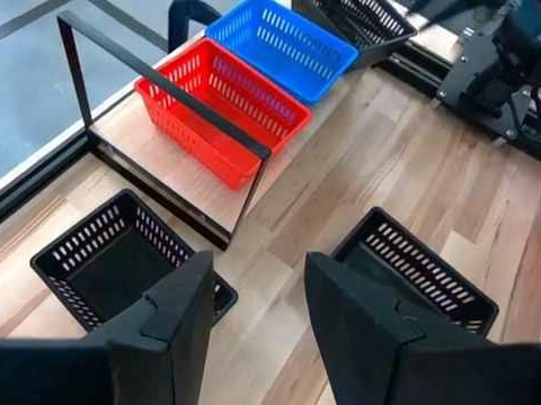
The gripper should point straight at the red basket at pixel (211, 73). How far must it move in each in-plane direction?
Answer: Left: 0.037 meters and up: 0.056 meters
The gripper should point straight at the blue basket at pixel (291, 50). How far must it move in each in-plane direction?
Answer: Right: 0.067 meters and up: 0.086 meters
Would the gripper have to move left or right to meet the black basket at pixel (103, 263)?
Answer: Left
Along the gripper's axis, how far is the blue basket at pixel (291, 50) ahead of the jaws?
Answer: 0.431 meters
Along the tool's pointing axis, how far past the tip is the black basket at pixel (103, 263)?
Answer: 0.242 meters
How far in front of the tool tip does the red basket at pixel (211, 73) sit along the gripper's axis, ignoring sideways offset?
Answer: 0.373 meters
